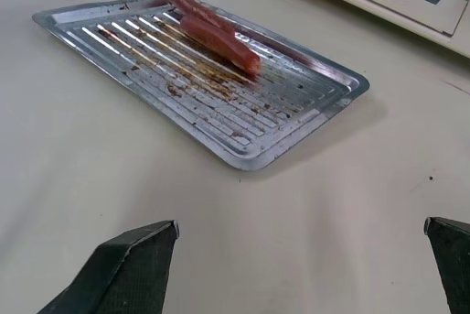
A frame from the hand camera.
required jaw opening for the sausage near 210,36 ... 1.7 centimetres
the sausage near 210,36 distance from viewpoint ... 29.2 centimetres
